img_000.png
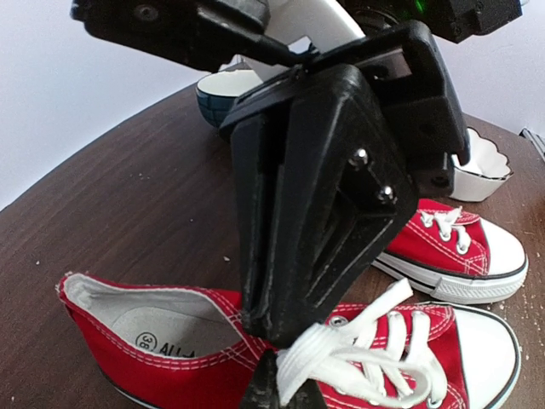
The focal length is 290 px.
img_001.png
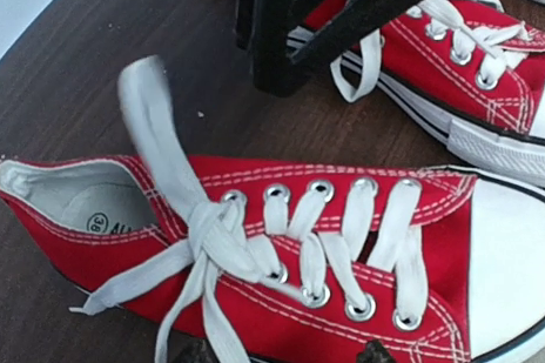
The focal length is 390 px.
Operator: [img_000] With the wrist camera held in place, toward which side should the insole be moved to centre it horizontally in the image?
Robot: right
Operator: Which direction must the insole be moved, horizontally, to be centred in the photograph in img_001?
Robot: right
